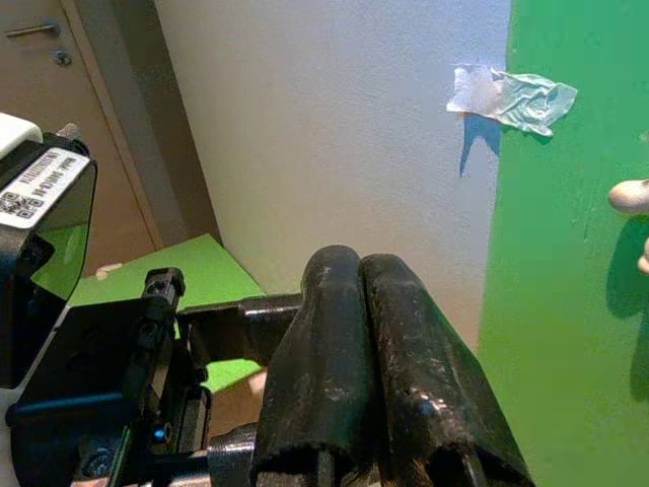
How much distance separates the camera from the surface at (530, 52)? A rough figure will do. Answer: 7 in
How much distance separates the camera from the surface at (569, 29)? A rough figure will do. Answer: 6 in
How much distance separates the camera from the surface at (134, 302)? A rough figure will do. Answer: 5 in
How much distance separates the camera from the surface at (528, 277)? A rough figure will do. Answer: 9 in
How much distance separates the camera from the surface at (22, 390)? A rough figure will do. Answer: 4 in
